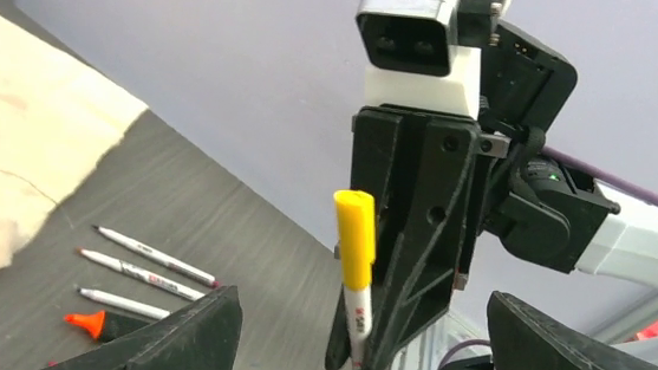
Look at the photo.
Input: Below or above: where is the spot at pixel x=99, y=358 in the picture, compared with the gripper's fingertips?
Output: The spot at pixel x=99, y=358 appears below the gripper's fingertips in the picture.
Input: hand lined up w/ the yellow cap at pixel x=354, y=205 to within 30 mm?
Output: Yes
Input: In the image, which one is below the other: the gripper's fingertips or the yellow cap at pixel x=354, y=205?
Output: In the image, the gripper's fingertips are below the yellow cap at pixel x=354, y=205.
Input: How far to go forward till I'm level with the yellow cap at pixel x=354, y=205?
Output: Roughly 28 mm ahead of the tips.
